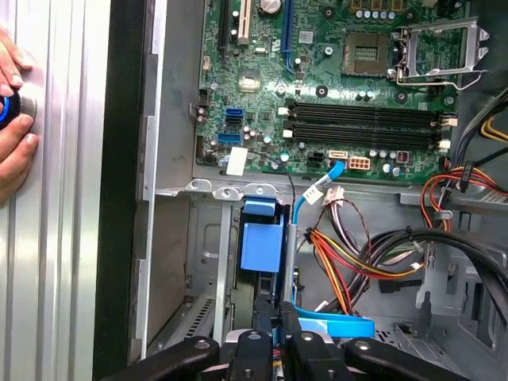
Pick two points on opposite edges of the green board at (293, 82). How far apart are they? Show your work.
Actual size ≈ 24.6 cm
Edge pixels: (201, 76), (455, 94)
Size in pixels = √((455 - 201)² + (94 - 76)²) = 255 px
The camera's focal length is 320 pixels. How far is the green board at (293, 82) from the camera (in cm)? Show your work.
Distance from the camera = focal length × actual size / size in pixels = 320 × 24.6 / 255 = 30.9 cm
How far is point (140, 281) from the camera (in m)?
0.171
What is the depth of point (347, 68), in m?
0.303
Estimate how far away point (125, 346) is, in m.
0.167
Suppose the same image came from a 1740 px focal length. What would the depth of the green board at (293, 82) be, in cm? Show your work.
Distance from the camera = focal length × actual size / size in pixels = 1740 × 24.6 / 255 = 167.9 cm
